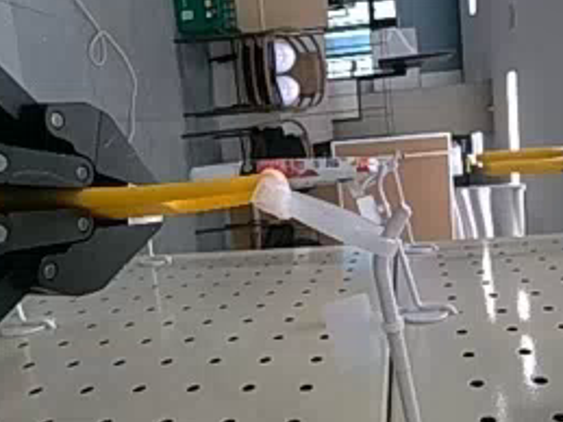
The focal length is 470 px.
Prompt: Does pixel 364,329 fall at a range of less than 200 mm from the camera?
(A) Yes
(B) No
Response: (B)

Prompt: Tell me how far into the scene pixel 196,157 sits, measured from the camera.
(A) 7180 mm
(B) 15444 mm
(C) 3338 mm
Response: (C)

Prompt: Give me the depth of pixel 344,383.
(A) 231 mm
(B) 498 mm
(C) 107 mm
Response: (A)

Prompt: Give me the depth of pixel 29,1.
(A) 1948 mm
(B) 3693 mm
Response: (A)

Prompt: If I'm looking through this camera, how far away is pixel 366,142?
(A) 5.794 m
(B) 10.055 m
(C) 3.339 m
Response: (C)

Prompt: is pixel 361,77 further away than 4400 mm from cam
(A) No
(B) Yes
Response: (B)

